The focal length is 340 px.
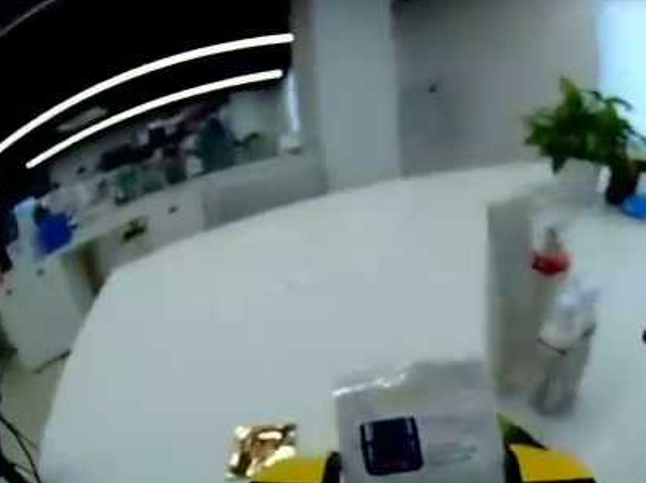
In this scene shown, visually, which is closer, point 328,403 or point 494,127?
point 328,403

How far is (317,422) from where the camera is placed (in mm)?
289

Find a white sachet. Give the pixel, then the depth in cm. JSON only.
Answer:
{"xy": [415, 438], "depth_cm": 10.6}

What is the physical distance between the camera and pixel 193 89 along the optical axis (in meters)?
4.543

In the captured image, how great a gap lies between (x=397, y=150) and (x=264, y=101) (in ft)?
10.198

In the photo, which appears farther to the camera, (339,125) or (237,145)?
(237,145)

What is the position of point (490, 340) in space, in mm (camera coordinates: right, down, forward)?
(136, 80, 245)

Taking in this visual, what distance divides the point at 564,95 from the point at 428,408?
1.054m

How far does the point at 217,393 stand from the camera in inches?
13.97

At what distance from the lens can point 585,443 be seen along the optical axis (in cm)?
18.1

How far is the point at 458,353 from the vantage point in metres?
0.334

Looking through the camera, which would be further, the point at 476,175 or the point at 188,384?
the point at 476,175

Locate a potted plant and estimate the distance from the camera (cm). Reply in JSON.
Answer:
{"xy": [587, 121], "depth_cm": 70.6}

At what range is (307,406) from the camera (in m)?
0.311

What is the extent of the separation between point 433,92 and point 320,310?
9.943ft

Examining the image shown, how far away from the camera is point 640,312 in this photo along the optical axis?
12.04 inches

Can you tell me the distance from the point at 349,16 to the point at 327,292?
104.98 inches

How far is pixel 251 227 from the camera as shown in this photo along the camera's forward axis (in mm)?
979

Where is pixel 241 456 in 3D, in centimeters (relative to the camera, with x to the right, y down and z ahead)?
(-8.7, 19.0, 26.6)

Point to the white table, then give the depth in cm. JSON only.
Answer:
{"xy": [233, 313], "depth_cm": 52.2}
